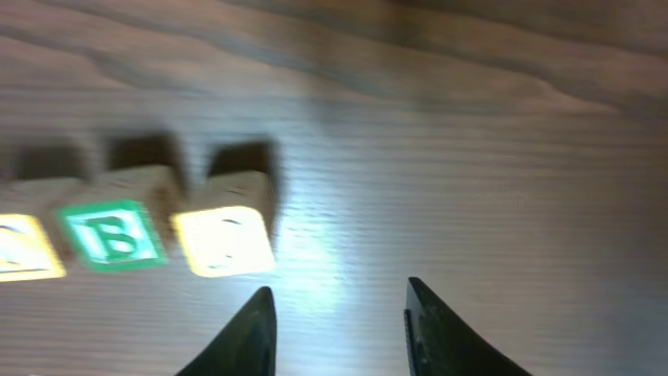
- the cube at [223, 220] L/R: left
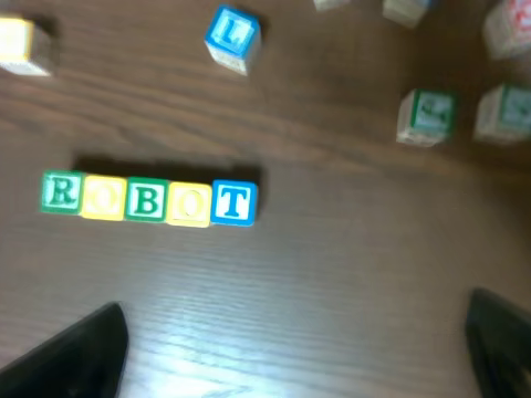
- the green-lettered cube at [62, 182] L/R: left
